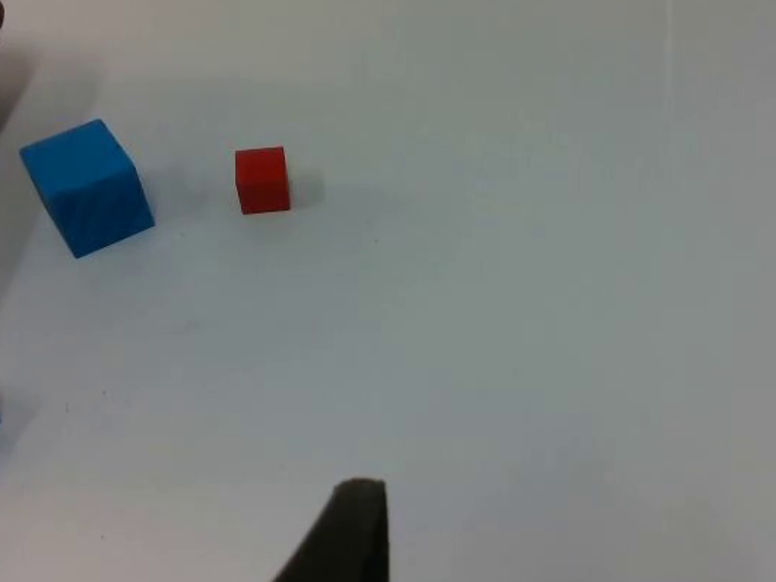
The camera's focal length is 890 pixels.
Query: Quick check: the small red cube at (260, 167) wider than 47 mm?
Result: Nope.
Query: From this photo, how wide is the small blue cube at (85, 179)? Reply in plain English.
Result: Width-wise, the small blue cube at (85, 179) comes in at 52 mm.
